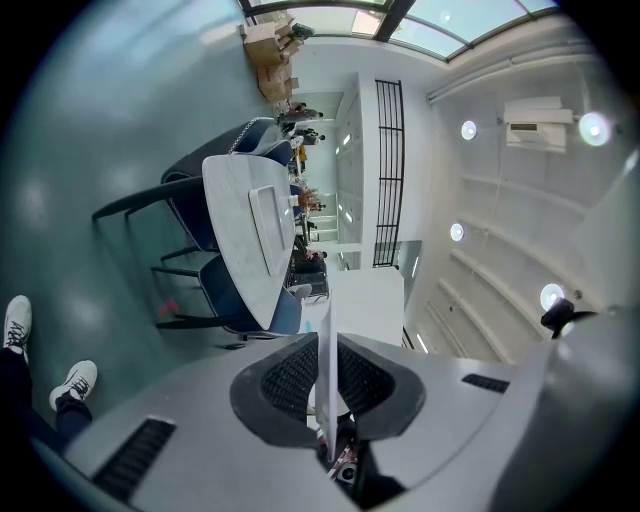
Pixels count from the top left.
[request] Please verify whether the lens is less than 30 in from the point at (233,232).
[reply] yes
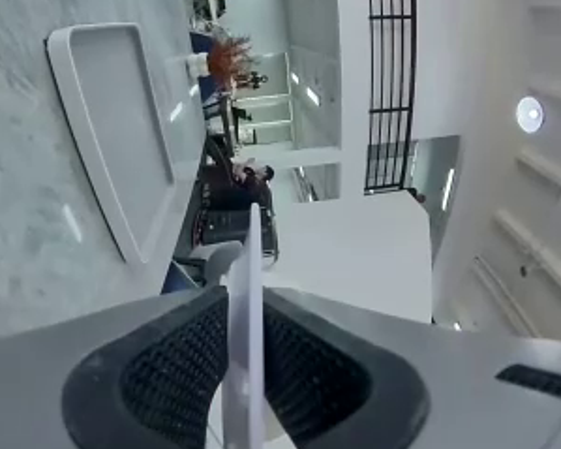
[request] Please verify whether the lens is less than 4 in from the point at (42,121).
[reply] no
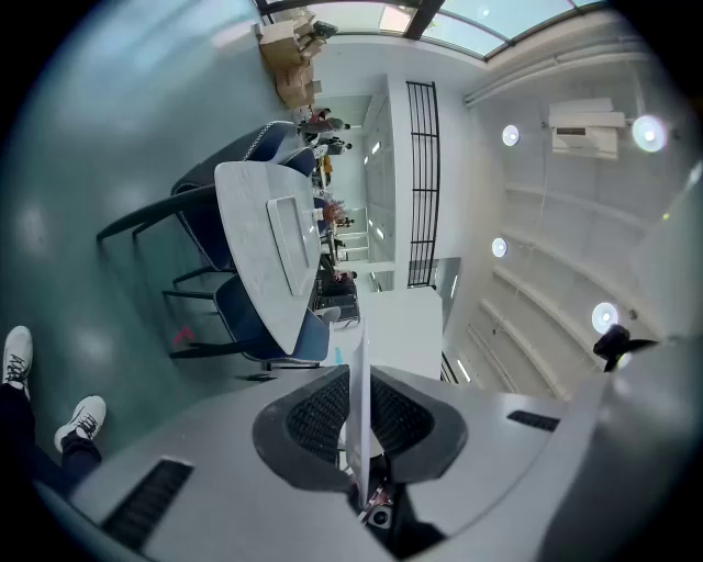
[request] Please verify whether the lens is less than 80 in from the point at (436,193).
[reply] no
